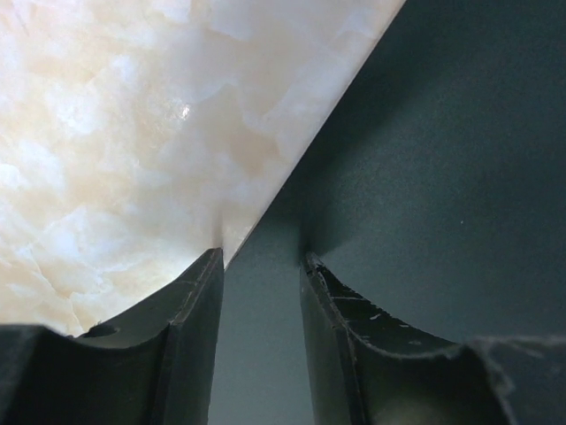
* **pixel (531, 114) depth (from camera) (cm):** 13
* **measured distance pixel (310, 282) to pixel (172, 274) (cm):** 7
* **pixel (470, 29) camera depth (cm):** 12
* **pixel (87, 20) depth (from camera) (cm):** 11
